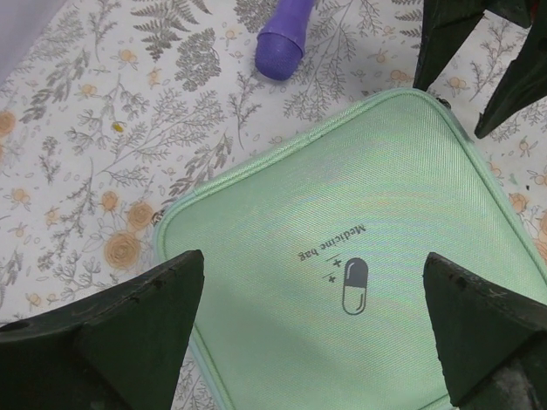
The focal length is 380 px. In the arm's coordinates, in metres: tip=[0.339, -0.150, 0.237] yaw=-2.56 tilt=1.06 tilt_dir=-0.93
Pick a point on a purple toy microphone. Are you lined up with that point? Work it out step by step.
Purple toy microphone: pixel (282, 37)
Spot straight below the gripper: (330, 270)
Gap right in the picture: about -0.048 m
Gap up in the picture: about 0.220 m
Picture right, in the arm's axes = (cos(yaw), sin(yaw)) = (cos(-2.56), sin(-2.56)) = (-0.836, -0.549)
Picture up, in the arm's axes = (-sin(yaw), cos(yaw)) = (0.549, -0.836)
Move = gap right * picture right + gap up * picture up = -0.048 * (-0.836, -0.549) + 0.220 * (0.549, -0.836) = (0.161, -0.158) m
New position = tip + move = (0.339, -0.150) + (0.161, -0.158) = (0.500, -0.308) m
Length of the move = sqrt(0.161^2 + (-0.158)^2) = 0.226 m
Lined up (within 0.02 m)? 0.226 >= 0.02, so no
